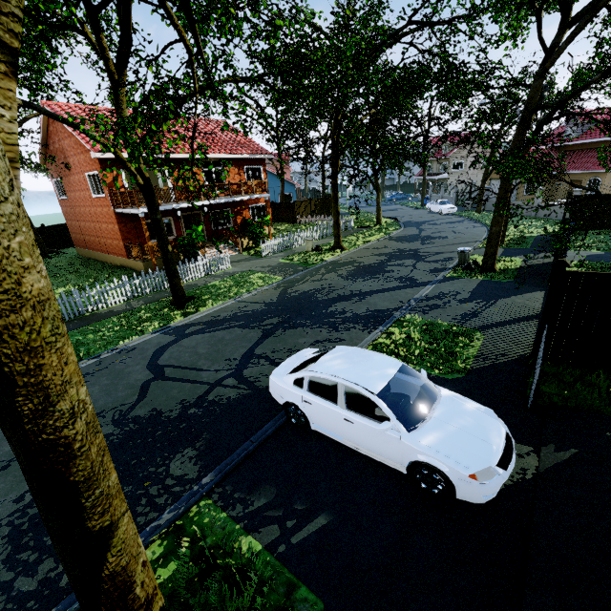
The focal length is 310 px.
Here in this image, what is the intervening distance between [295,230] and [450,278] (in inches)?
694

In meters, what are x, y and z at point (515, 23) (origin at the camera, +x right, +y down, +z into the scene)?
(6.41, -8.64, 9.35)

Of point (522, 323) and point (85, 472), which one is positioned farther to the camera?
point (522, 323)

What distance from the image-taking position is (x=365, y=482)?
17.0 ft

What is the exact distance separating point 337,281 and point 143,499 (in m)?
12.0

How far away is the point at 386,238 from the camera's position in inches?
973

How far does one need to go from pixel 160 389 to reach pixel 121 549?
249 inches

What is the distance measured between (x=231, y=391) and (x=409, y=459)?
465 centimetres

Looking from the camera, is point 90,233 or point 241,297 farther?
point 90,233

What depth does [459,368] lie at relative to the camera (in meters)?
7.87

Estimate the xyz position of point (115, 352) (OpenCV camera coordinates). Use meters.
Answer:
(-6.34, 1.58, 10.22)

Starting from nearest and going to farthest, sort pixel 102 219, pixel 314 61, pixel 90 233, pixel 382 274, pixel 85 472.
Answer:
pixel 85 472 → pixel 314 61 → pixel 382 274 → pixel 102 219 → pixel 90 233

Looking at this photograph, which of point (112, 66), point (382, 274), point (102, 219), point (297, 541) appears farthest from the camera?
point (102, 219)

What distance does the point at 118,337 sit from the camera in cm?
1105

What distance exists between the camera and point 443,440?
15.4 feet

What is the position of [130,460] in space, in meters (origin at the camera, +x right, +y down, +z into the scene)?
(-3.47, 3.08, 6.06)

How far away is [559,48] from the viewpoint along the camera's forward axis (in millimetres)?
11133

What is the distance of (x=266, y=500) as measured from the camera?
16.6 ft

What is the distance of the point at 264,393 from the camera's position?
7.68 meters

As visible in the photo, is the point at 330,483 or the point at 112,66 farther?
the point at 112,66

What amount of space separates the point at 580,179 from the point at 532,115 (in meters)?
28.7

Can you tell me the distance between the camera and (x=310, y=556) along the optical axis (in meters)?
4.23

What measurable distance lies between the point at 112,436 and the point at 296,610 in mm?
5144
